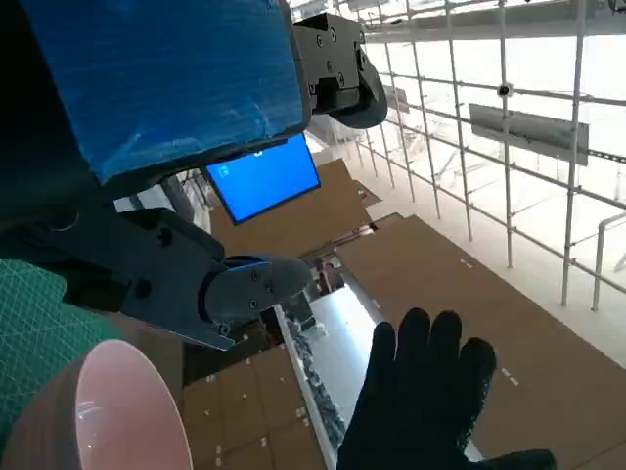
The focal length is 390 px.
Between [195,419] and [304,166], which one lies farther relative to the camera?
[195,419]

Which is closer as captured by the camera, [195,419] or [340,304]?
[195,419]

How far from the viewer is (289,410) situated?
90.17 inches

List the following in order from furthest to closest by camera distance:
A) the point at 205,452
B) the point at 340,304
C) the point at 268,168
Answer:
the point at 340,304, the point at 205,452, the point at 268,168

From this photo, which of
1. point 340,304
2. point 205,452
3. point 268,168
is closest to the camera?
point 268,168

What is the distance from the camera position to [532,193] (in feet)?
11.161

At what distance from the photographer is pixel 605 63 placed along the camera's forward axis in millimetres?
2481

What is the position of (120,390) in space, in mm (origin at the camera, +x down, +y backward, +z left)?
(147, -368, 185)

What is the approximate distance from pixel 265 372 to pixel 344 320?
0.837m

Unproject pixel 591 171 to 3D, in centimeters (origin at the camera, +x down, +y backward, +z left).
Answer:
(-49.3, -284.7, -209.6)

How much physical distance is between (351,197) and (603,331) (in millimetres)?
2291

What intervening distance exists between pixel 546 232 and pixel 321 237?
2006 mm

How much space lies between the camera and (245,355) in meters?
2.811

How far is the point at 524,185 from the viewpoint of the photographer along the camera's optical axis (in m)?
3.462

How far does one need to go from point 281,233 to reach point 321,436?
1898mm

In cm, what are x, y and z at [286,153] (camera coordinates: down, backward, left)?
(-27.3, -124.6, 8.3)

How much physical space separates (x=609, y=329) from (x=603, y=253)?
0.603 meters

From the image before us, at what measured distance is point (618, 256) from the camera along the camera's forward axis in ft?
9.263

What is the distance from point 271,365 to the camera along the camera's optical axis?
2.650 m

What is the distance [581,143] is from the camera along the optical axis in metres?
2.841

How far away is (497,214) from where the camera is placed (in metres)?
3.784

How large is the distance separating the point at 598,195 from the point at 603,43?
3.427ft
